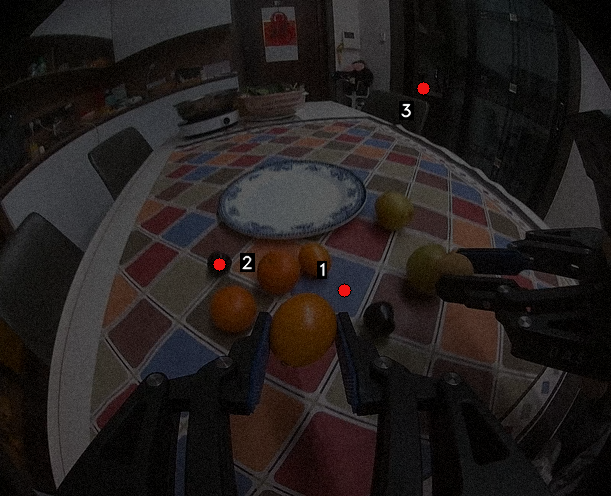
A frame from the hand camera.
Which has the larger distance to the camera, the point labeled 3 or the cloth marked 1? the point labeled 3
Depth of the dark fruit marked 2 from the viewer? 23.3 centimeters
